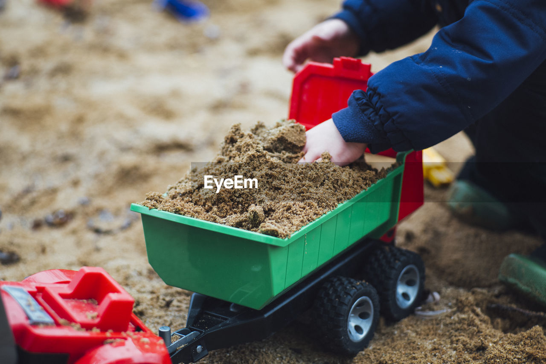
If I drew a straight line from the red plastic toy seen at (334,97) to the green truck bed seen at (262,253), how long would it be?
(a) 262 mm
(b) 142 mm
a

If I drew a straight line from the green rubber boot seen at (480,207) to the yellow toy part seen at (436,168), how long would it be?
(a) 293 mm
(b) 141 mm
b

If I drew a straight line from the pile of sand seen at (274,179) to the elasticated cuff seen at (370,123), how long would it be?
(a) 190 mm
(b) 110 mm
b

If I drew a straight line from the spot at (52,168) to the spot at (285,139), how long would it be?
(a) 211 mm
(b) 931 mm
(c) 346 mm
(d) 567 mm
d

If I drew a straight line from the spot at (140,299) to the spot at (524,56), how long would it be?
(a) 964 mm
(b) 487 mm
b

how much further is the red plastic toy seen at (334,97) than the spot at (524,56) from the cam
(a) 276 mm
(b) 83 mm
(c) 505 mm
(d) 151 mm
d

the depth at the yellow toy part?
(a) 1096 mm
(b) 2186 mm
a

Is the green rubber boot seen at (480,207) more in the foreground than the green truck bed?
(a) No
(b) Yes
a

